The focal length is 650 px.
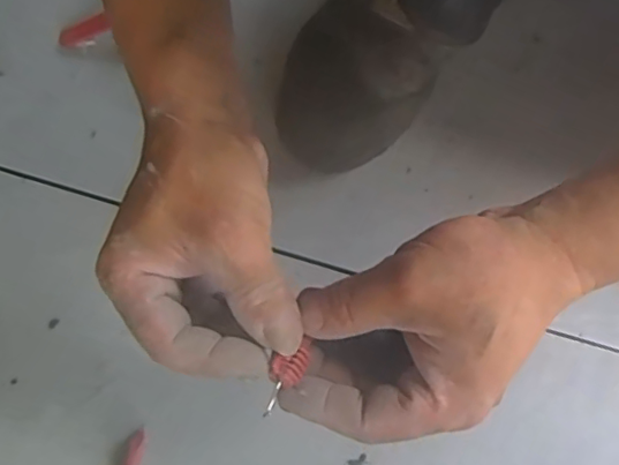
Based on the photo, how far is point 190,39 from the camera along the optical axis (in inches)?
11.14

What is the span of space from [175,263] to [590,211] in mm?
162

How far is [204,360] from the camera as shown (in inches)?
10.21

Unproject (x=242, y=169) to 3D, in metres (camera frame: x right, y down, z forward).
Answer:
(-0.027, -0.025, 0.260)

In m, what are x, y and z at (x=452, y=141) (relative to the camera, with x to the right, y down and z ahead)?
(0.106, -0.067, 0.487)

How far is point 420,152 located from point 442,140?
0.065 ft

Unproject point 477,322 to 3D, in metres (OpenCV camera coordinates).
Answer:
(0.062, 0.033, 0.242)

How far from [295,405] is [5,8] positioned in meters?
0.42

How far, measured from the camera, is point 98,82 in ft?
1.63

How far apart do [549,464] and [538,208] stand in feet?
0.77

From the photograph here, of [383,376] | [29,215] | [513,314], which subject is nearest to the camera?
[513,314]

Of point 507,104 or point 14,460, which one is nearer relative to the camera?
point 14,460

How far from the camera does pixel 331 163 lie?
1.455 feet

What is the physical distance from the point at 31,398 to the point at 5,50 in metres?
0.27

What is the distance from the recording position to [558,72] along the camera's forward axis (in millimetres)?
510

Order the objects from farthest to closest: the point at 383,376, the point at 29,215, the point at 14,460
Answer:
the point at 29,215
the point at 14,460
the point at 383,376

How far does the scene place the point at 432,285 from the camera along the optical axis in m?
0.24

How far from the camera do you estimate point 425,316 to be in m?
0.25

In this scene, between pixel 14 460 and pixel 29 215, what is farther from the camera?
pixel 29 215

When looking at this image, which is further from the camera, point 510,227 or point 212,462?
point 212,462

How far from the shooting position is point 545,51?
51.3cm

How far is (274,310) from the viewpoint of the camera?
265mm

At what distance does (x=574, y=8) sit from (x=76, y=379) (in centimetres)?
46.7
